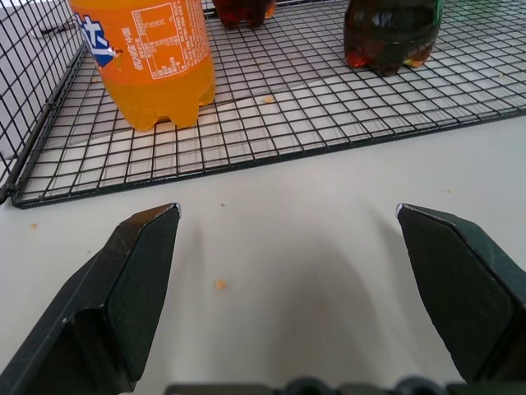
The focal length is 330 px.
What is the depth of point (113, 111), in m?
0.21
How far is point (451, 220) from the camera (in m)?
0.08
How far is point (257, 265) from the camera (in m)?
0.12
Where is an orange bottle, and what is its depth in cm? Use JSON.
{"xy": [149, 45], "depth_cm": 14.6}
